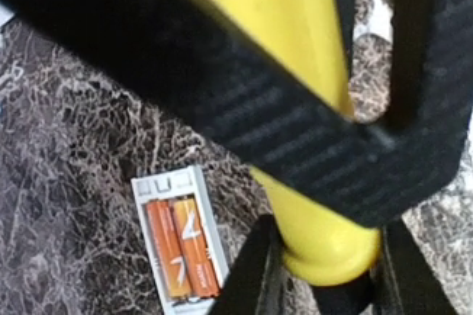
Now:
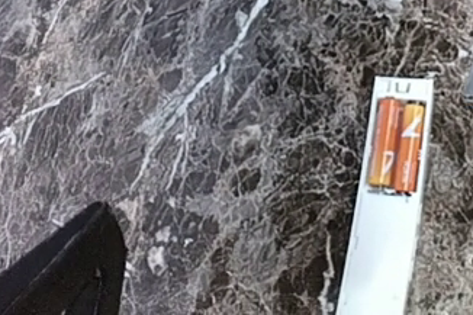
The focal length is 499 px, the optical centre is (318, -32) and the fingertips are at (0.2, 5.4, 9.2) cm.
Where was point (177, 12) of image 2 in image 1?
out of view
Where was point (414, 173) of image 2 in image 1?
[211, 274]
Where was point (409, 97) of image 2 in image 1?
[175, 194]
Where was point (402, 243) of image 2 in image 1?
out of view
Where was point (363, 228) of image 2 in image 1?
out of view
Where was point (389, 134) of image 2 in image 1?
[169, 240]
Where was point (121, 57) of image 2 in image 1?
out of view
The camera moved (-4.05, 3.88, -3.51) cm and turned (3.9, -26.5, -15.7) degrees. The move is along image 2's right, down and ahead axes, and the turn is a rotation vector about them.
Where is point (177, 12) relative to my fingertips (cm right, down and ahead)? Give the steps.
Same point in image 1: out of view, so can't triangulate
Depth by eye ~ 32.7 cm
Right of the camera ~ -9.5 cm
Down from the camera ~ 2.9 cm
Offset = (right, down, depth) - fingertips = (-9.5, 2.9, 32.7) - (0.2, 5.4, 9.2) = (-9.7, -2.5, 23.5) cm
Would the fingertips close on that exact spot? no
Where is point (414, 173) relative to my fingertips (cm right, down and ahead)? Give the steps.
Same point in image 1: (211, 274)
Lens distortion: too large to triangulate
Depth by eye ~ 21.2 cm
Right of the camera ~ 4.4 cm
Down from the camera ~ 9.3 cm
Offset = (right, down, depth) - fingertips = (4.4, 9.3, 21.2) - (0.2, 5.4, 9.2) = (4.2, 3.9, 12.0) cm
Would the fingertips close on that exact spot? no
